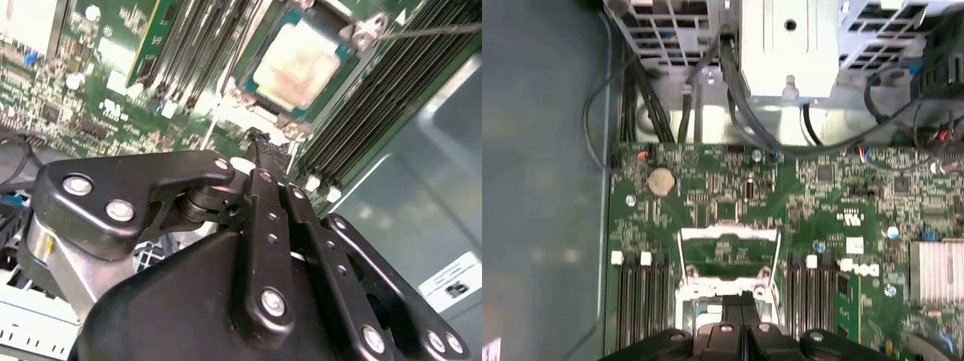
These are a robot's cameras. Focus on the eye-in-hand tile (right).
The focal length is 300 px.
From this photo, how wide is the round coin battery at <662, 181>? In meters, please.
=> My estimate is 0.021 m.
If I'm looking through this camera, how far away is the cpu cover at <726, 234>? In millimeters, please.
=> Roughly 217 mm.
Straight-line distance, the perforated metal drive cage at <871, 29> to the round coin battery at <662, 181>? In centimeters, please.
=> About 16.9 cm, straight-line.
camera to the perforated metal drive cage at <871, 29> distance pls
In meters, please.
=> Maybe 0.180 m.
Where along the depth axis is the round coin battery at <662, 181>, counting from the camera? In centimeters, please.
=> Around 22.0 cm.
